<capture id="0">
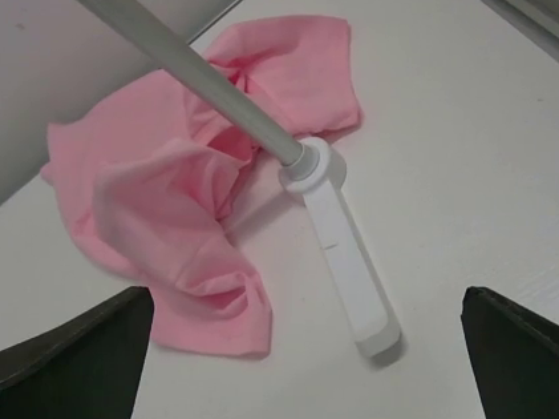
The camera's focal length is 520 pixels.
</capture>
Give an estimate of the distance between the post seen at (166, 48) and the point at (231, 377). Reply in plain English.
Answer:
The estimated distance from the point at (231, 377) to the post seen at (166, 48) is 262 mm.
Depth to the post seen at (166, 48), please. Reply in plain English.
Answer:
Looking through the camera, the post seen at (166, 48) is about 340 mm away.
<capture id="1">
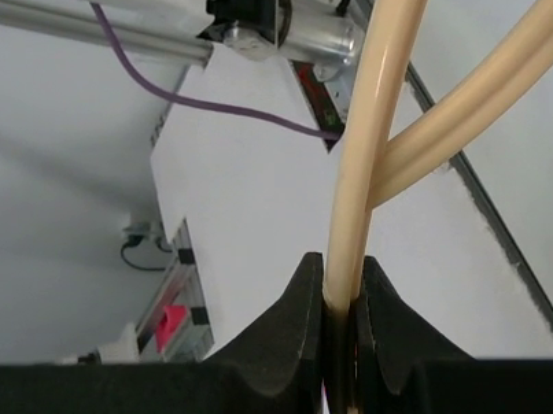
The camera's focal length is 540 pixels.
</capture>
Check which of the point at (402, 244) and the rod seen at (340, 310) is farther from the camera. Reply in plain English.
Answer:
When the point at (402, 244) and the rod seen at (340, 310) are compared by camera distance, the farther is the point at (402, 244).
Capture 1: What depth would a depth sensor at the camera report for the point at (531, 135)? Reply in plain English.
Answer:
The camera sees the point at (531, 135) at a depth of 378 mm.
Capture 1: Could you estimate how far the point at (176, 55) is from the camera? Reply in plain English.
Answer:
As far as I can tell, the point at (176, 55) is 879 mm from the camera.
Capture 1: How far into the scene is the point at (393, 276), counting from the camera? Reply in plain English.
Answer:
Relative to the camera, the point at (393, 276) sits at a depth of 500 mm.
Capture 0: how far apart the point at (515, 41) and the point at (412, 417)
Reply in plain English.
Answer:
The distance separating the point at (515, 41) and the point at (412, 417) is roughly 316 mm.
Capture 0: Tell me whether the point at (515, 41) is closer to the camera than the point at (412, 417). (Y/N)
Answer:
N
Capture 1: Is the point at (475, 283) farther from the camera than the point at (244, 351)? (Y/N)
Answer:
Y
